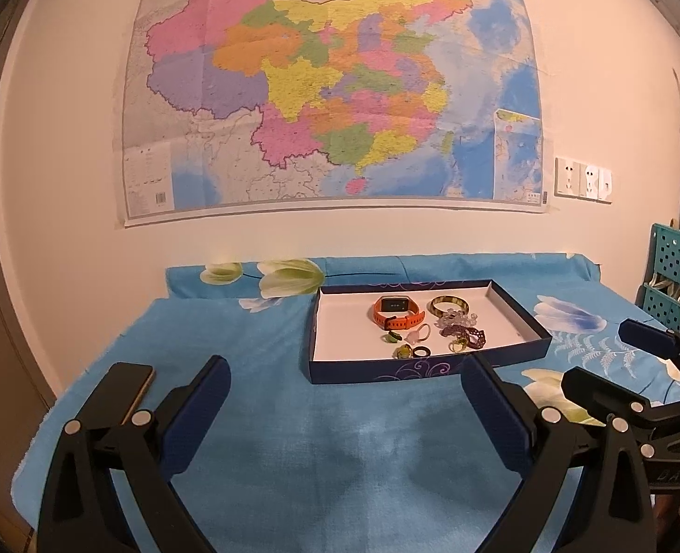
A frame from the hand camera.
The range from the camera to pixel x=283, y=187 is 492mm.
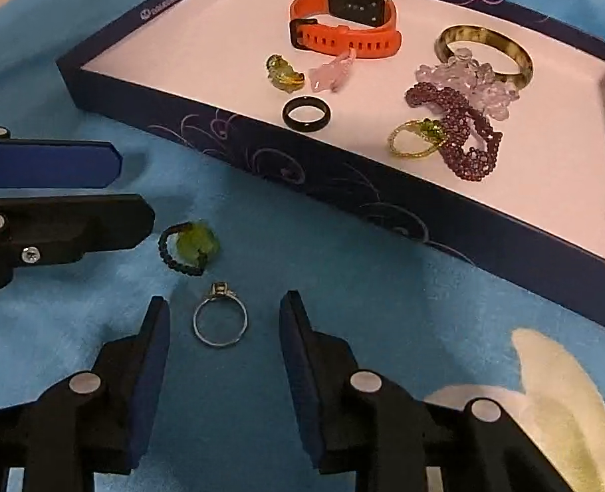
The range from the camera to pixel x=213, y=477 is 103mm.
